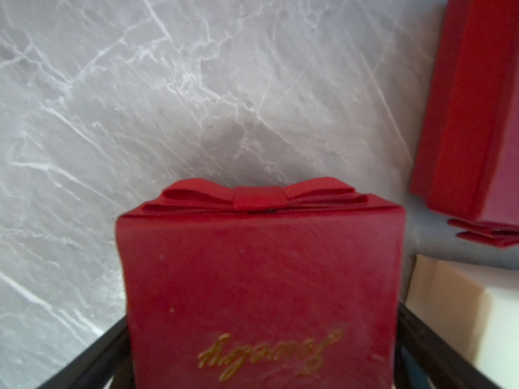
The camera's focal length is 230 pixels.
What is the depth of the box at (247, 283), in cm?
6.8
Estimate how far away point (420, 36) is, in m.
0.10
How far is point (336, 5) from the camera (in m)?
0.09
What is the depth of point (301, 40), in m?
0.09
